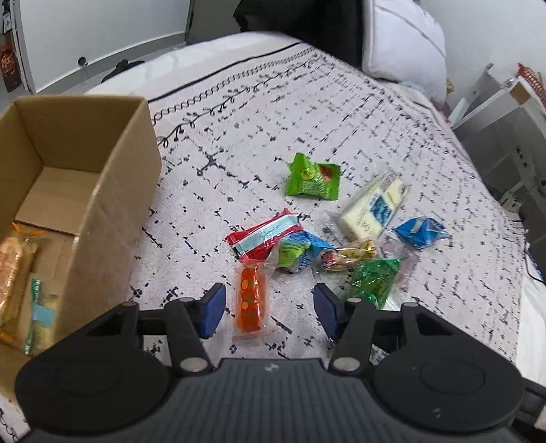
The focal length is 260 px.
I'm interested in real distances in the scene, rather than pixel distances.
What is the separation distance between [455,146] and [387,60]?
8.66 inches

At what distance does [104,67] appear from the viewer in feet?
3.02

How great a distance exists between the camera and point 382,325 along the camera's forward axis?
0.273ft

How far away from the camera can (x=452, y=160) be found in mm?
389

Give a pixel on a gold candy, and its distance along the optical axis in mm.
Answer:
[347, 259], 211 mm

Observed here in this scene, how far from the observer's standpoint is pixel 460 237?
0.959 feet

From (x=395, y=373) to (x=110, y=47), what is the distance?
4.858ft

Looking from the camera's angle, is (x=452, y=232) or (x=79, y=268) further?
(x=452, y=232)

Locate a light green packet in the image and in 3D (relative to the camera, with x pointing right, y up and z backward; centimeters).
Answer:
[312,177], at (3.7, 4.2, -24.5)

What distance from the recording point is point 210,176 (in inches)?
9.73

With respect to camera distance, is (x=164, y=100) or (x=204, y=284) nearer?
(x=204, y=284)

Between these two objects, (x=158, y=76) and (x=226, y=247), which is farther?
(x=158, y=76)

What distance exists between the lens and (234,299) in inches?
7.71

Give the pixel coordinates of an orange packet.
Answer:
[251, 299]

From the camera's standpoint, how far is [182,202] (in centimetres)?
22.2

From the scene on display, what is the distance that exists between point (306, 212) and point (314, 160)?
71mm

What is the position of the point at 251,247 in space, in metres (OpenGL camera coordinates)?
(-0.018, -0.021, -0.214)

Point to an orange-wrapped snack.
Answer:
(9, 273)

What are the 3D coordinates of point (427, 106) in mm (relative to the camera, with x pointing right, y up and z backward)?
(307, 230, -415)

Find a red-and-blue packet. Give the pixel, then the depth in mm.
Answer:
(264, 234), 217 mm

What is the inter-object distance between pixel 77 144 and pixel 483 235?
1.741 feet

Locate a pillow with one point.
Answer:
(406, 39)

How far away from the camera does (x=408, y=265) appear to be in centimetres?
24.8
